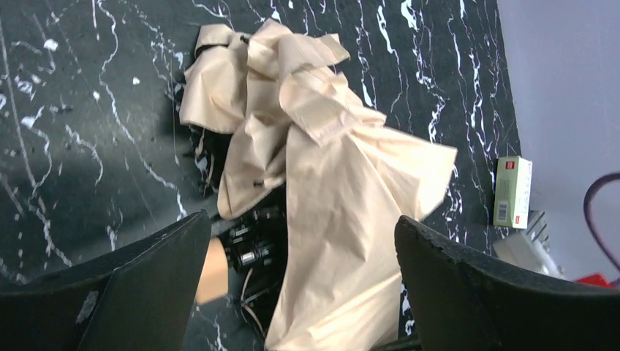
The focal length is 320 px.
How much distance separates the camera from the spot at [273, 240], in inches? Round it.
around 10 in
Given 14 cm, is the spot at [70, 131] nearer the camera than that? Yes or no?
no
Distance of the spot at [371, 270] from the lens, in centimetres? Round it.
around 22 cm
